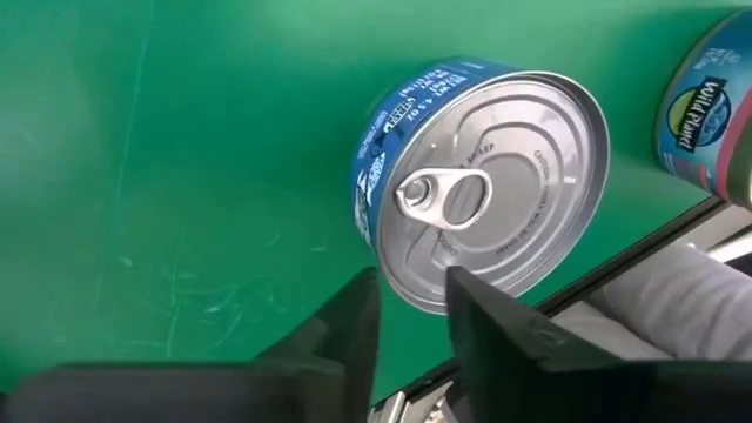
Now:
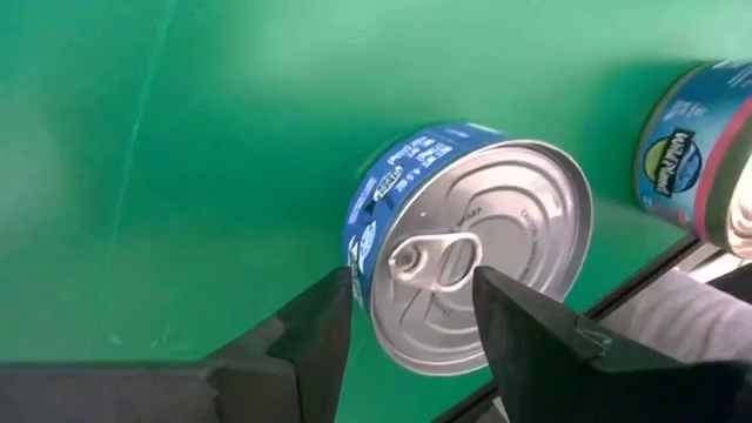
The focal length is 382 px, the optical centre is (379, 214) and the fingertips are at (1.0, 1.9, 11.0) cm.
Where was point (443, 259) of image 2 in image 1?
[453, 195]
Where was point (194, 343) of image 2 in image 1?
[201, 272]
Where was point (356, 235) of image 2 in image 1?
[365, 168]
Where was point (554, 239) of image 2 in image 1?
[566, 184]
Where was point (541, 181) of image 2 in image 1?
[557, 120]
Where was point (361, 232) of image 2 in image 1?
[370, 164]
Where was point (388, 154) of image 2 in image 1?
[400, 88]
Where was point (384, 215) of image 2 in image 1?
[394, 145]
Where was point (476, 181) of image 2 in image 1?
[490, 115]
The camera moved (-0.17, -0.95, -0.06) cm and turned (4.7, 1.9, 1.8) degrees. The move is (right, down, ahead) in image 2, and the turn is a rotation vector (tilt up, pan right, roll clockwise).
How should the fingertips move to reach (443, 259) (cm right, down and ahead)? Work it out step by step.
Match in image 1: (453, 195)
Lens distortion: small
Without the rotation = (453, 195) rotated by (-4.7, -1.9, -1.8) degrees = (440, 224)
Parallax in y = 224 - 259 = -35 px
Pixels from centre = 224 - 214 = 10 px
Depth = (focal length · move down - pixels from centre · move ahead) / parallax = (382 · (-0.95) - 10 · (-0.06)) / (-35) = (-362.9 - (-0.6)) / (-35) = -362.3 / (-35) = 10.4 cm
Right of the camera = (x - centre x) · depth / focal length = (443 - 379) · 10.4 / 382 = 1.7 cm
Down from the camera = (y - centre y) · depth / focal length = (259 - 214) · 10.4 / 382 = 1.2 cm
Offset = (right, down, depth) - fingertips = (1.7, 1.2, 10.4) - (1.0, 1.9, 11.0) = (0.7, -0.7, -0.6) cm
Between the fingers? yes
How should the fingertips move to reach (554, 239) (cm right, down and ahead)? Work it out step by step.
Match in image 1: (566, 184)
Lens distortion: small
Without the rotation = (566, 184) rotated by (-4.7, -1.9, -1.8) degrees = (549, 210)
Parallax in y = 210 - 239 = -29 px
Pixels from centre = 210 - 214 = -4 px
Depth = (focal length · move down - pixels from centre · move ahead) / parallax = (382 · (-0.95) - (-4) · (-0.06)) / (-29) = (-362.9 - 0.24) / (-29) = -363.14 / (-29) = 12.5 cm
Right of the camera = (x - centre x) · depth / focal length = (554 - 379) · 12.5 / 382 = 5.7 cm
Down from the camera = (y - centre y) · depth / focal length = (239 - 214) · 12.5 / 382 = 0.8 cm
Offset = (right, down, depth) - fingertips = (5.7, 0.8, 12.5) - (1.0, 1.9, 11.0) = (4.7, -1.1, 1.5) cm
Between the fingers? no
